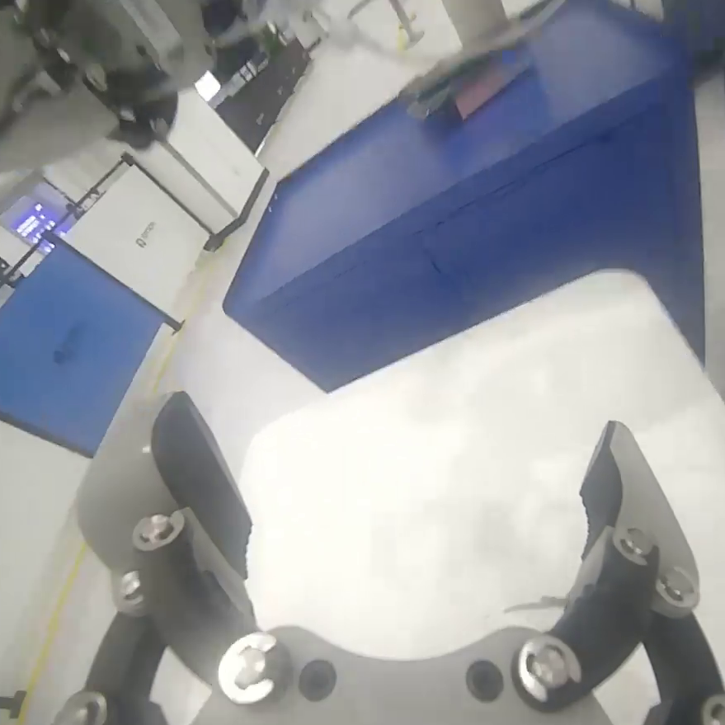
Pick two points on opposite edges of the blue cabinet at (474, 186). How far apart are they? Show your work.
Actual size: about 70.2 cm
Opposite edges: (267, 204), (698, 167)
Size in the image = sqrt((698 - 267)^2 + (204 - 167)^2) = 433 px
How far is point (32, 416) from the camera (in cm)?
197.0
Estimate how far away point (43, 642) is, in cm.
180.0
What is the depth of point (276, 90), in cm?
360.3
